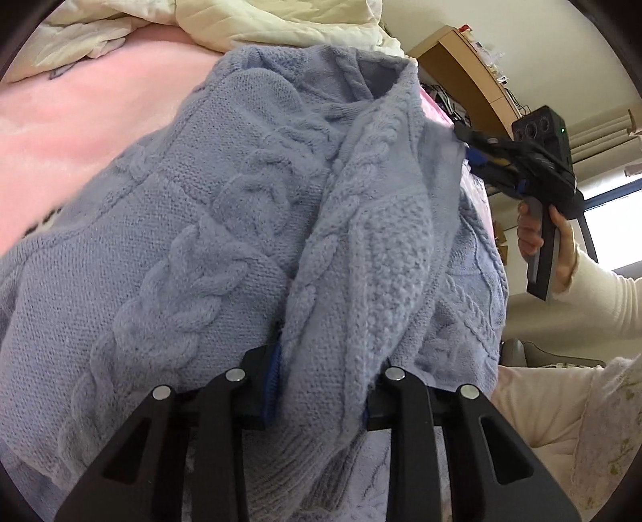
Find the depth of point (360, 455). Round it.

Around 12 centimetres.

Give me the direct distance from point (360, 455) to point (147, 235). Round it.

Around 17 centimetres.

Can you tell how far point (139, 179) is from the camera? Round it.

Around 10 centimetres.

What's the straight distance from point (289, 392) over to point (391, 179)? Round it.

Around 11 centimetres.

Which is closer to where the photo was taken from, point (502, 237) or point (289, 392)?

Point (289, 392).

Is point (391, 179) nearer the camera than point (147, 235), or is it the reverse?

Point (147, 235).

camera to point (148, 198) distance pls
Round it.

Around 10 centimetres.

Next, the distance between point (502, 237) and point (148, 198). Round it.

Around 176 centimetres.

